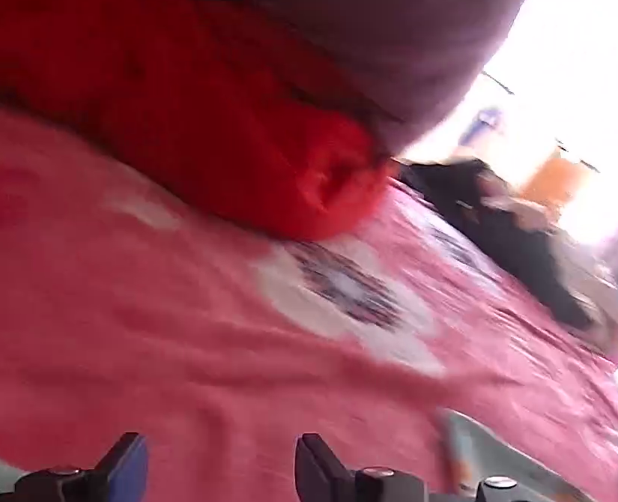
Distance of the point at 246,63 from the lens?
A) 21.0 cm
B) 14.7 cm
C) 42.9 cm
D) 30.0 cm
C
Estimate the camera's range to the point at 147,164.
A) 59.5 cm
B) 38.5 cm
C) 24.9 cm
B
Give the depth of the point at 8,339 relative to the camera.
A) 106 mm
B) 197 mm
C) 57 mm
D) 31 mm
B
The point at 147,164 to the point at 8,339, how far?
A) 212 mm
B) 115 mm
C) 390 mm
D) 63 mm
A
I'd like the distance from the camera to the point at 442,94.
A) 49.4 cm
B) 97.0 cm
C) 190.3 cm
A
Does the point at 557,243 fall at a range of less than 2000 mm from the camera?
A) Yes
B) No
A
